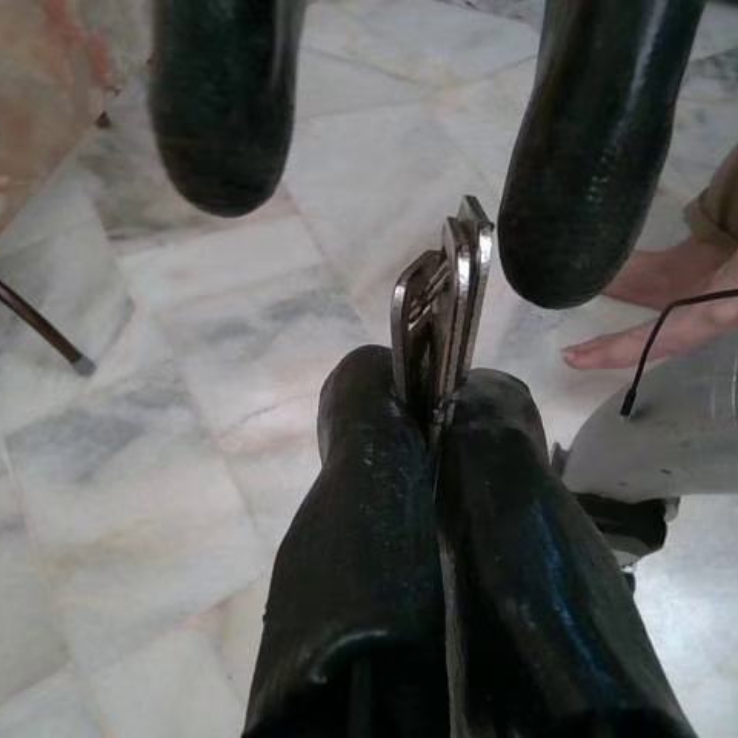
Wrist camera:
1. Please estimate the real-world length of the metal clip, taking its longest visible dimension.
27 millimeters
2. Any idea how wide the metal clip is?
12 millimeters
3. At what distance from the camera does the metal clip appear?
80 millimeters
